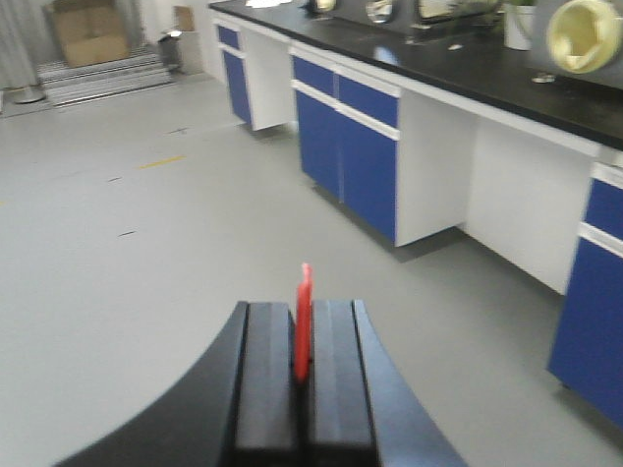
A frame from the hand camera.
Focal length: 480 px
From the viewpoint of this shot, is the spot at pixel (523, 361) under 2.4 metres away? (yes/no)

Yes

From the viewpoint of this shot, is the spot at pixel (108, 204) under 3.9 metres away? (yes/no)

Yes

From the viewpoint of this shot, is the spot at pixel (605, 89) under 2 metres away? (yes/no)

Yes

